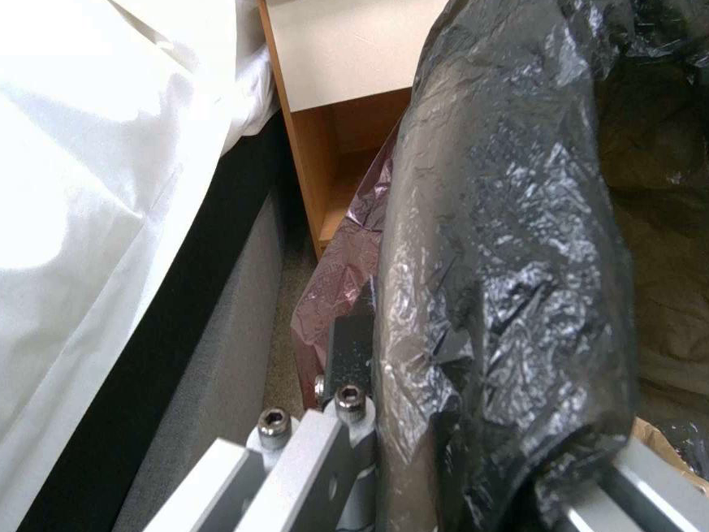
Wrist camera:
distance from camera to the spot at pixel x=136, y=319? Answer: about 311 millimeters
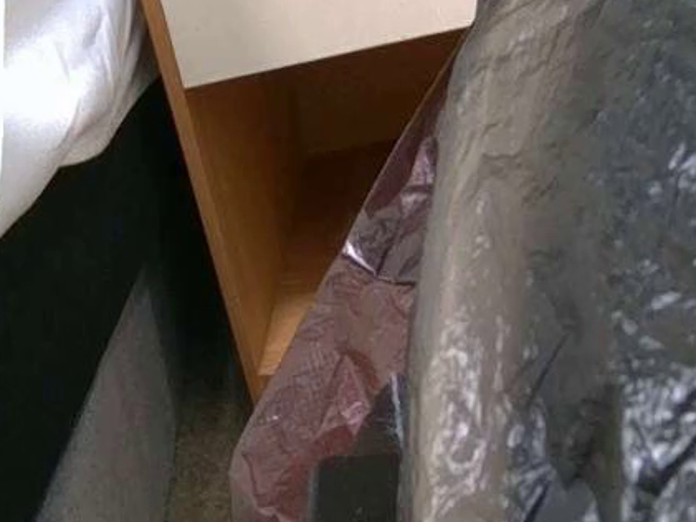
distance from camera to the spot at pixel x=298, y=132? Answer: about 848 millimeters
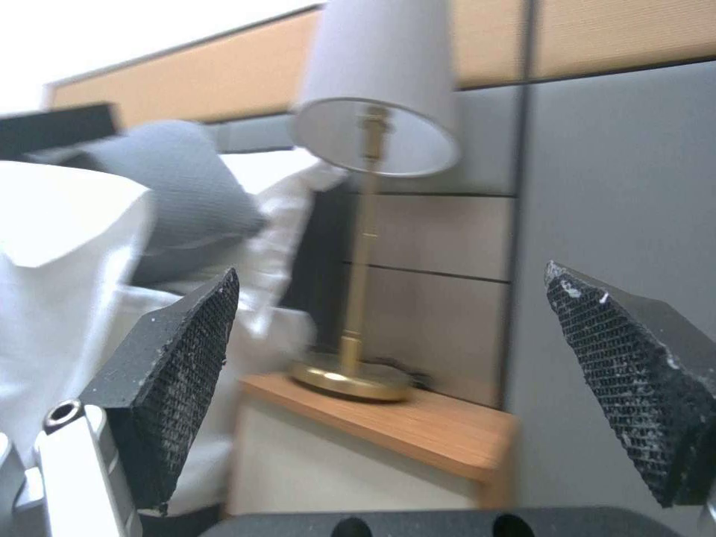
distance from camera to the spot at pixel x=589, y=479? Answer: about 519 millimeters
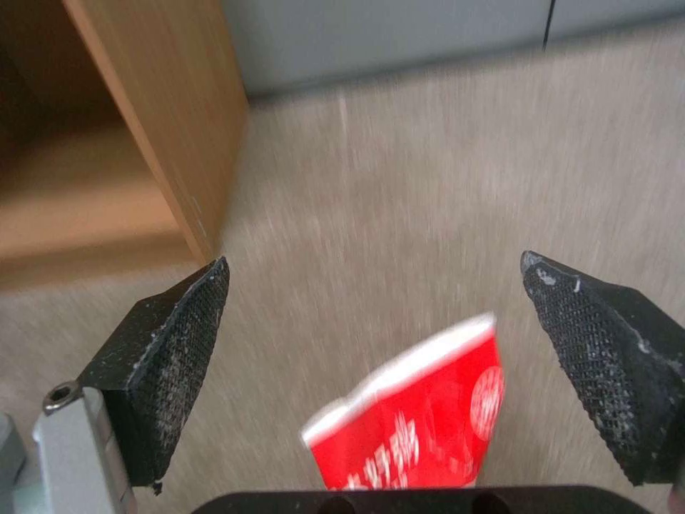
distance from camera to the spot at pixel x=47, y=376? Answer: about 336 millimeters
